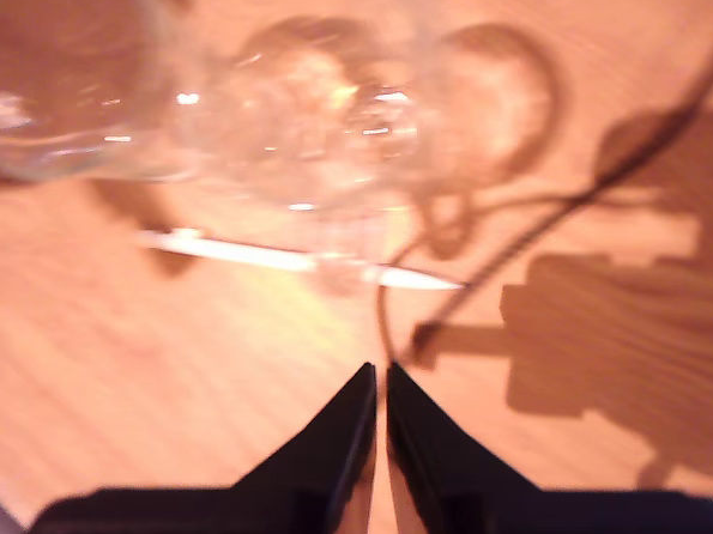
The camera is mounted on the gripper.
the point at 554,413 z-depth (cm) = 22.5
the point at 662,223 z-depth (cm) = 21.3
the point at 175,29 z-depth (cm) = 25.4
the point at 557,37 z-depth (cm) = 21.9
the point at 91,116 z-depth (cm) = 26.5
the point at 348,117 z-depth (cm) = 23.9
